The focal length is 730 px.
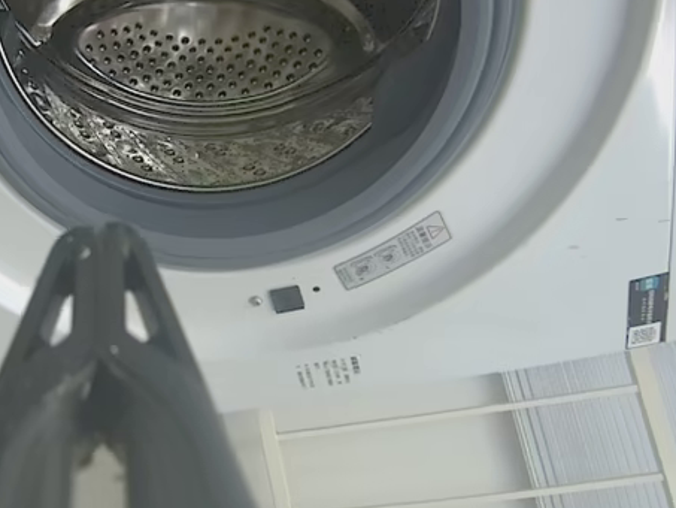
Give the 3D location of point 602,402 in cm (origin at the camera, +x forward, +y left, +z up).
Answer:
(212.8, -63.4, -36.8)

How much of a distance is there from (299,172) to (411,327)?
0.14 metres

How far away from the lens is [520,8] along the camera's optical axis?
17.81 inches

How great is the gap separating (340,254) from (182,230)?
0.373ft

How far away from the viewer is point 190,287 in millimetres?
550

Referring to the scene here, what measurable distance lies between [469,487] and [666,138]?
174.2cm

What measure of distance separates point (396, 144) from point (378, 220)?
5.5cm

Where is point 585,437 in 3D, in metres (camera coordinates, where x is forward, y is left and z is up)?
(2.133, -0.597, -0.457)

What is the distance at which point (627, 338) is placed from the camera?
607mm

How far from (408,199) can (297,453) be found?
1673 millimetres

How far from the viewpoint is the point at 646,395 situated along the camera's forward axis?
2.12 metres

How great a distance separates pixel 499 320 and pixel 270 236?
6.76 inches

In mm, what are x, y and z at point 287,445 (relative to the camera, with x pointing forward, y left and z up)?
(2092, 143, -525)

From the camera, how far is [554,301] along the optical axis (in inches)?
22.52

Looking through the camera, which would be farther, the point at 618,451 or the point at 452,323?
the point at 618,451

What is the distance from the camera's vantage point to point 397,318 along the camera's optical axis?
56.8 centimetres

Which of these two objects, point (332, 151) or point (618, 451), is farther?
point (618, 451)

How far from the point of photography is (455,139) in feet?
1.63

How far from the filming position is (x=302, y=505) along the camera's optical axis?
81.59 inches

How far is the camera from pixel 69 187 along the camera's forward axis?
19.35 inches
